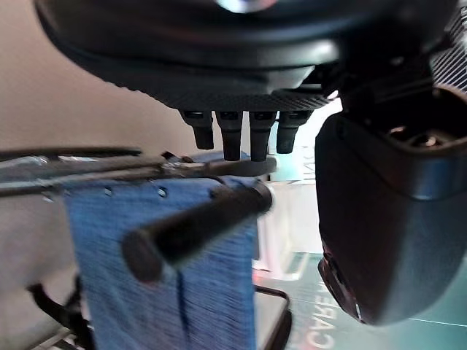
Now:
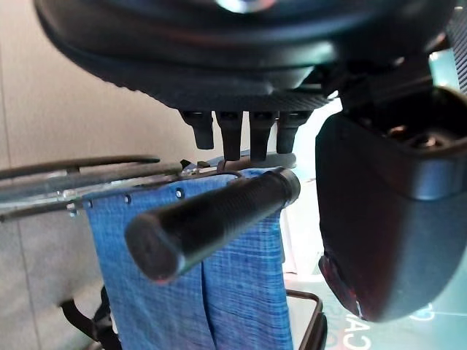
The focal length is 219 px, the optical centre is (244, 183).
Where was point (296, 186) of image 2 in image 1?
[268, 199]
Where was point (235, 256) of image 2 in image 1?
[211, 256]
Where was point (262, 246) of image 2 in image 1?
[236, 249]
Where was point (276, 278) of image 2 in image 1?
[246, 278]
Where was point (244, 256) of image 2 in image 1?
[220, 256]
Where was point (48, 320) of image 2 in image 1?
[15, 303]
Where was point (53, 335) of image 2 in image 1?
[19, 318]
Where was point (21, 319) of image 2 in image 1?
out of view
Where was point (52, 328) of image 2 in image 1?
[19, 311]
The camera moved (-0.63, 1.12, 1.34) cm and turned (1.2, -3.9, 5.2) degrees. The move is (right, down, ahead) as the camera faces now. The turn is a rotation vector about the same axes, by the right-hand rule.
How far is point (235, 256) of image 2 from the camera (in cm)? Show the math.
Match in image 1: (211, 256)
Lens distortion: small
Without the rotation = (211, 256) rotated by (-1.2, 3.9, -5.2) degrees = (233, 263)
Disparity in y = 263 - 256 = 7 px, too small to triangulate
Estimated depth: about 23.4 cm
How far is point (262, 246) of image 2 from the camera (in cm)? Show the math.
Match in image 1: (236, 249)
Lens distortion: small
Without the rotation = (236, 249) rotated by (-1.2, 3.9, -5.2) degrees = (257, 254)
Disparity in y = 254 - 246 = 8 px, too small to triangulate
Estimated depth: about 21.6 cm
